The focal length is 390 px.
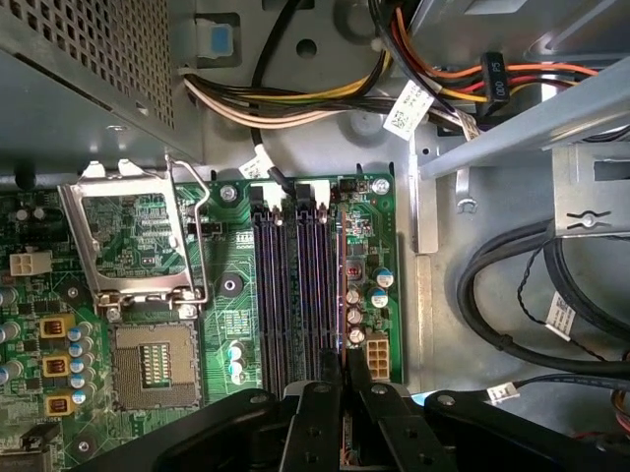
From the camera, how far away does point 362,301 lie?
182mm

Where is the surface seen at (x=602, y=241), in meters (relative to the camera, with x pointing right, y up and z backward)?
(0.149, 0.000, -0.200)

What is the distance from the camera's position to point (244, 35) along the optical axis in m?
0.191

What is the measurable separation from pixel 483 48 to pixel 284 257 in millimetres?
123

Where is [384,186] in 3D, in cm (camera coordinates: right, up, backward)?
(3.2, 2.6, -18.5)

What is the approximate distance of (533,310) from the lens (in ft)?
0.661

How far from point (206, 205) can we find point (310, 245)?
5.3cm

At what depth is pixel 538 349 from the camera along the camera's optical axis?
20.1cm

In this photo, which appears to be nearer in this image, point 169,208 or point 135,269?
point 169,208

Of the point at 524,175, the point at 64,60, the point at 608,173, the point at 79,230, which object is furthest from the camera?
the point at 524,175

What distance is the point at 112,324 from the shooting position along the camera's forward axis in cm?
18.4

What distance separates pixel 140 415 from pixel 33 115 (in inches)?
5.79

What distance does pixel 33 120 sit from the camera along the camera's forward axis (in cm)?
10.5

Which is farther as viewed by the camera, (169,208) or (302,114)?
(302,114)

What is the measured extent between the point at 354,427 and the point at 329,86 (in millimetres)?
153

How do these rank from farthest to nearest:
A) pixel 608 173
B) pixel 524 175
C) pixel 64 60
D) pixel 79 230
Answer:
1. pixel 524 175
2. pixel 79 230
3. pixel 608 173
4. pixel 64 60

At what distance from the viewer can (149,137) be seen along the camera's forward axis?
131mm

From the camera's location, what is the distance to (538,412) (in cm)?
20.2

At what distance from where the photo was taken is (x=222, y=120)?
7.55 inches

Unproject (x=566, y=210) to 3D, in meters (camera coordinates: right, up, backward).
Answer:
(0.094, 0.011, -0.145)

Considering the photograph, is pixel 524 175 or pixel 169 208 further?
pixel 524 175

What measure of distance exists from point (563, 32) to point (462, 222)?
9.0 centimetres

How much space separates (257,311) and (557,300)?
154 mm
